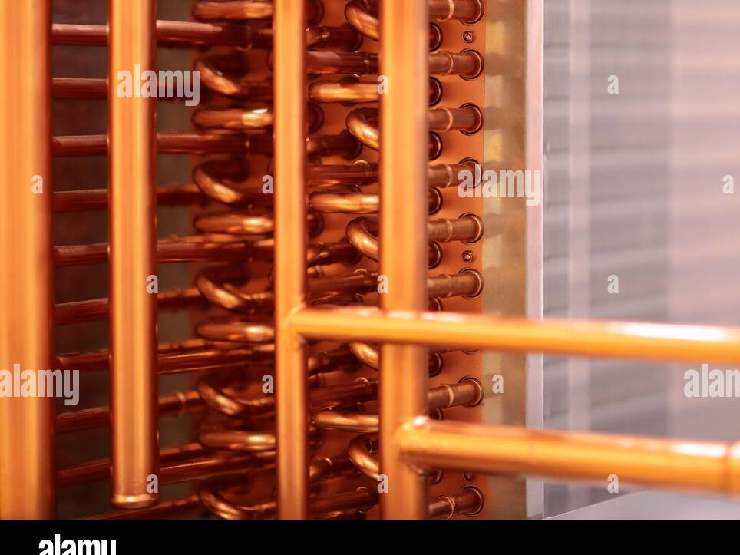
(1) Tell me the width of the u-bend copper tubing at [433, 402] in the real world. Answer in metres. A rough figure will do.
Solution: About 0.03 m, judging by the image.
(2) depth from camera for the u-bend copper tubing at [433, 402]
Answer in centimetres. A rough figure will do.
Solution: That's 79 cm.
